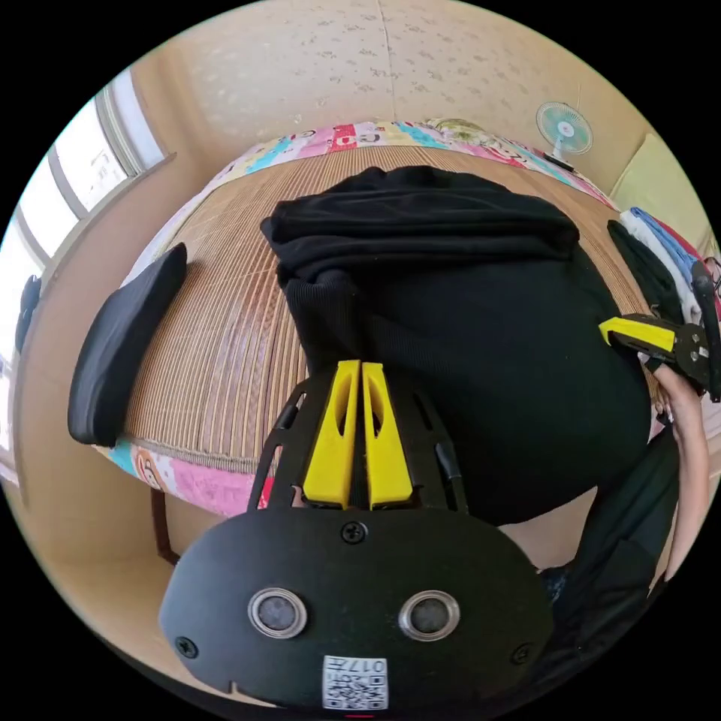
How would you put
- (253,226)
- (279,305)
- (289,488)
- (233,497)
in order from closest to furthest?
(289,488)
(233,497)
(279,305)
(253,226)

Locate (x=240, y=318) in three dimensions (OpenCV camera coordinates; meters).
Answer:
(-0.151, -0.061, 0.233)

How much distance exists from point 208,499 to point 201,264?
0.38 m

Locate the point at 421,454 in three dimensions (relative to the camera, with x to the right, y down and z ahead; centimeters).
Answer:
(2.2, 3.2, 7.3)

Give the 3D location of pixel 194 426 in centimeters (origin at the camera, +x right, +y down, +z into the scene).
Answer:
(-18.4, 6.4, 18.4)

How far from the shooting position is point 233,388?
0.643 feet

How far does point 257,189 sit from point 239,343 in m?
0.52

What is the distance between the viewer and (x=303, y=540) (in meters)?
0.04

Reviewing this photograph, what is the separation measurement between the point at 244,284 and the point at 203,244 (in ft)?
0.79

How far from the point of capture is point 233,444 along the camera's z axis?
6.79 inches

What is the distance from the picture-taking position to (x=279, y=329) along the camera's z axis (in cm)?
21.7

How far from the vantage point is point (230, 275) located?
0.27 meters

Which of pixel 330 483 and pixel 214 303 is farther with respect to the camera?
pixel 214 303

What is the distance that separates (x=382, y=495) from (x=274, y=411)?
0.484 feet

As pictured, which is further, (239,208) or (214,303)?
(239,208)

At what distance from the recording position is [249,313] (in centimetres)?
23.4

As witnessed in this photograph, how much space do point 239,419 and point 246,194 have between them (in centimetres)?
61.1

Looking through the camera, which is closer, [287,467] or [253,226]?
[287,467]

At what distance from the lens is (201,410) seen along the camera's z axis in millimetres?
190

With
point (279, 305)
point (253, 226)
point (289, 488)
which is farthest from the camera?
point (253, 226)

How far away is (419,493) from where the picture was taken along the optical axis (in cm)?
6.1

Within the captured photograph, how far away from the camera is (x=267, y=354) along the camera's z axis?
207 millimetres

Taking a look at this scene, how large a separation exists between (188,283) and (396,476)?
430 mm
